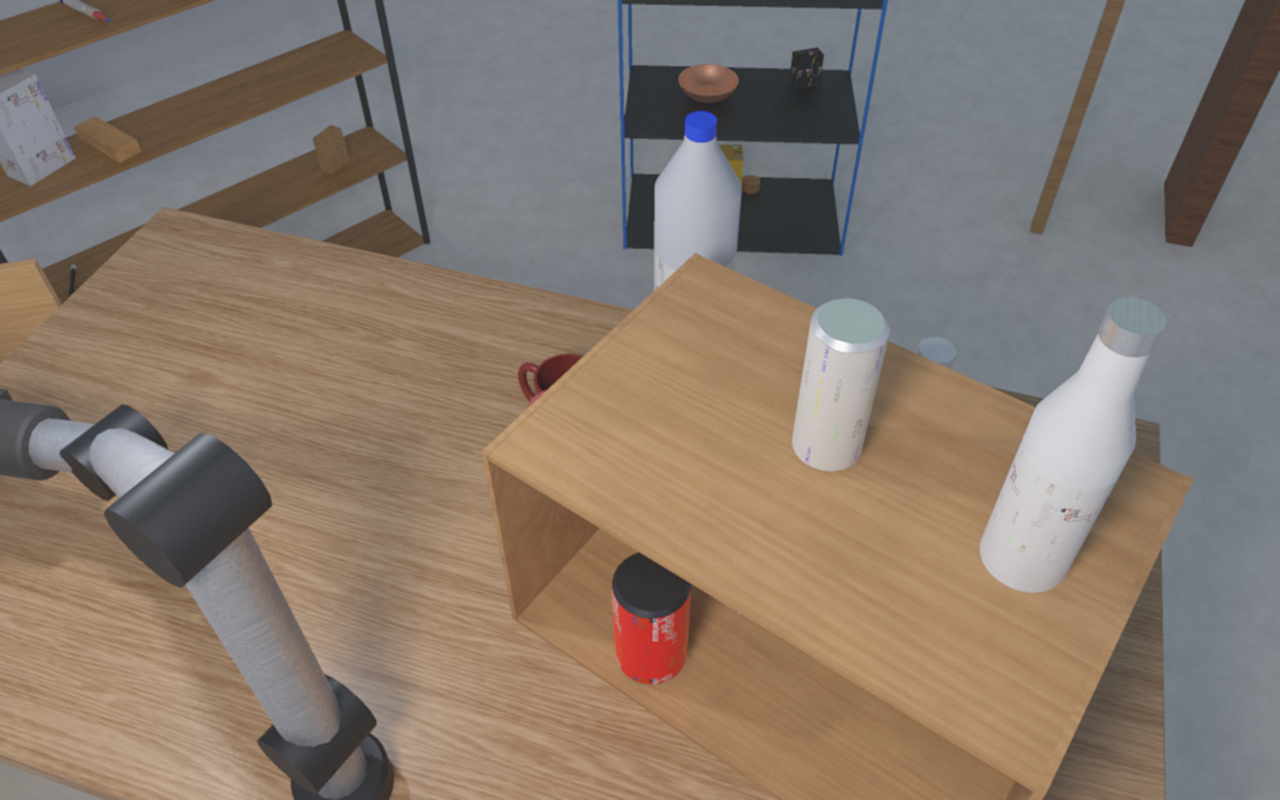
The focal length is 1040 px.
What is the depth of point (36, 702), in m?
0.929
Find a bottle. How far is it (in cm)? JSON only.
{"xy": [1071, 455], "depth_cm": 61.2}
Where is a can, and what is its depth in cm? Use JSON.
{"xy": [839, 383], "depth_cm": 71.0}
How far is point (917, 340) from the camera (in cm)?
229.0
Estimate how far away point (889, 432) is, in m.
0.811
